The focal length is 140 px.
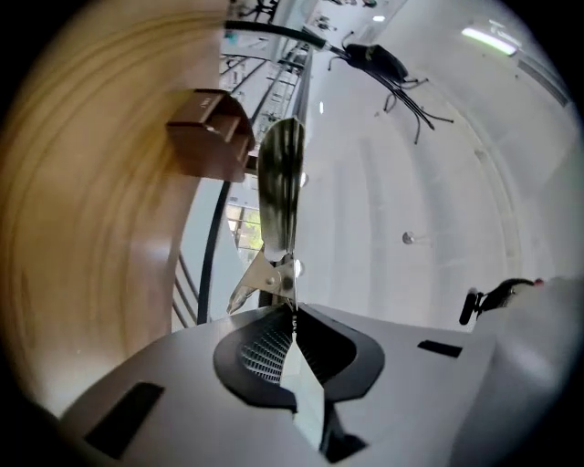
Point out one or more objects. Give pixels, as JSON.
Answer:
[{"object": "brown holder", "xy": [212, 138]}]

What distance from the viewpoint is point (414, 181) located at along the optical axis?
86.69 inches

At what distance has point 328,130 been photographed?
4.824 meters
